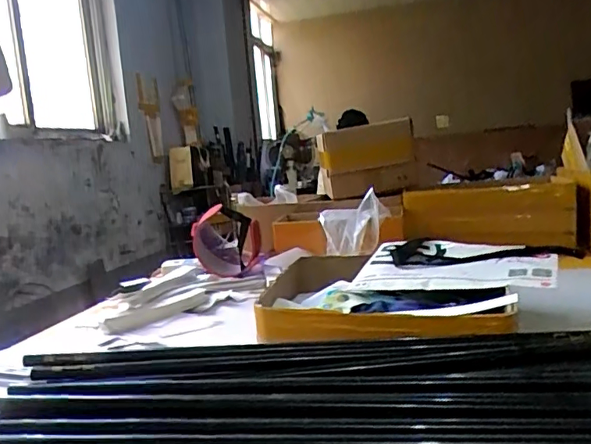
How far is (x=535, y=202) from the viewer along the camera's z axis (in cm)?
127.5

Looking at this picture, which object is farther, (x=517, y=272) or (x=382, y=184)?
(x=382, y=184)

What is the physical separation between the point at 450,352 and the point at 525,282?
0.217 metres

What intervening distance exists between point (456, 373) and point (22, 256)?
79.89 inches

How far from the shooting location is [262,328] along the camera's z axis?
28.92 inches

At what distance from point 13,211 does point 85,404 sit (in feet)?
6.118

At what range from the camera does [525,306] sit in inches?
34.36

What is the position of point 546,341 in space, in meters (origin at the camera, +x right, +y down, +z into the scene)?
(0.301, 0.143, 0.628)

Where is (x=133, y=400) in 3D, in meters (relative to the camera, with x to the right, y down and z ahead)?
(-0.172, 0.189, 0.526)

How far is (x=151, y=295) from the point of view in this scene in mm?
1015

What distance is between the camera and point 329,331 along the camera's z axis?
696 mm

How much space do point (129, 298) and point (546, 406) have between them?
29.96 inches

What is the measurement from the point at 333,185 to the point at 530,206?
1.643 ft

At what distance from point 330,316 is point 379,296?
183mm

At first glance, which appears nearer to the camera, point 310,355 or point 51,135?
point 310,355

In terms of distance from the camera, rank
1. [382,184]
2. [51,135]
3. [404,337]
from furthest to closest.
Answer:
[51,135], [382,184], [404,337]

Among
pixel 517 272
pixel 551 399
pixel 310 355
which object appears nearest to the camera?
pixel 551 399

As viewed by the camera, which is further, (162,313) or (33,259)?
(33,259)

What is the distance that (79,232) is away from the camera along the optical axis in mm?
2478

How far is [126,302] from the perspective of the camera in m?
0.993

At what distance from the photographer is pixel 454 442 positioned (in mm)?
464

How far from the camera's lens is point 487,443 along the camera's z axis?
0.461 meters

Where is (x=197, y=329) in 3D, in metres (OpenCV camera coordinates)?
(-0.187, 0.204, 0.949)
